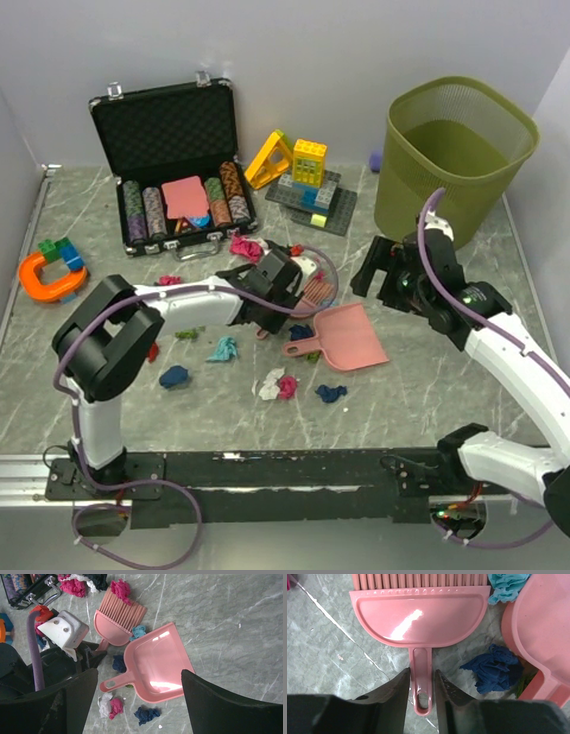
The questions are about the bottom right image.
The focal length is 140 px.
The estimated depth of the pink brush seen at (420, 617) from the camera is 130 mm.
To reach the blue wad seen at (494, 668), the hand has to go right.
